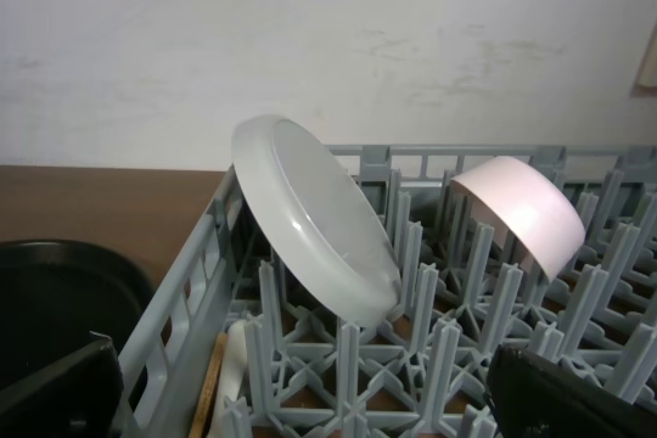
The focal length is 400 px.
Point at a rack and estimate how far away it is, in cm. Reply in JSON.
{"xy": [179, 309], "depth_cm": 24.8}
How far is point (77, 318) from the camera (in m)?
0.354
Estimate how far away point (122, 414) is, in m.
0.176
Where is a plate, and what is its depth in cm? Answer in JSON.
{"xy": [315, 219], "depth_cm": 24.2}
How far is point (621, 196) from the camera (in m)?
0.445
